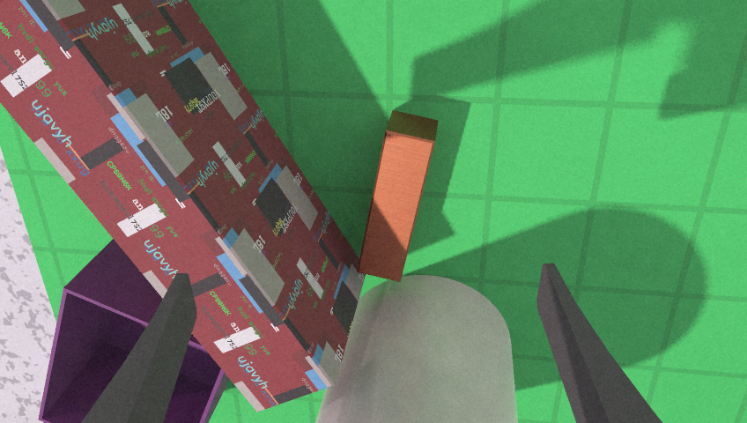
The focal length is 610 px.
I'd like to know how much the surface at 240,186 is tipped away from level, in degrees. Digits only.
90
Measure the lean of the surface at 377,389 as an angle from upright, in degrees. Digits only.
0
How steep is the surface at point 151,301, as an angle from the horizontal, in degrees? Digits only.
90
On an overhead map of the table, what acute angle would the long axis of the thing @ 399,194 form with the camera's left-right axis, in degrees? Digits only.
80
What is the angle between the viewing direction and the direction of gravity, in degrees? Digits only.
29
